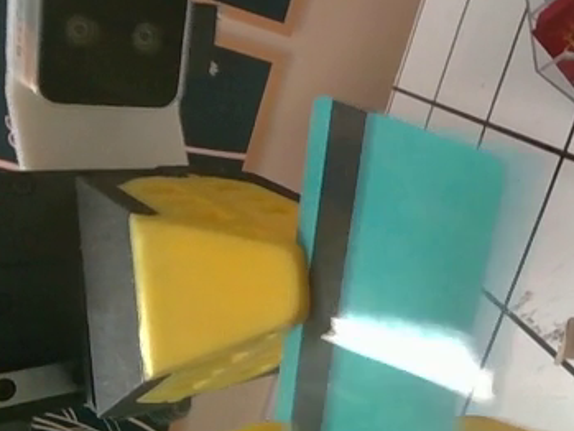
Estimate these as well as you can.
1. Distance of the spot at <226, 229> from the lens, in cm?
13.6 centimeters.
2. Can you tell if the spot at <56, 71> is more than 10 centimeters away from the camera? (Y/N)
Y.
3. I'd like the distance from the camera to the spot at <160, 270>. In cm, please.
13.4 centimeters.
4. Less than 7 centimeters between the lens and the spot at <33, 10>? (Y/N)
N.
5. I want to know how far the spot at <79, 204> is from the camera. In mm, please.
166 millimeters.
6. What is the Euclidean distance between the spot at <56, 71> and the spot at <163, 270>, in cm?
8.2 centimeters.
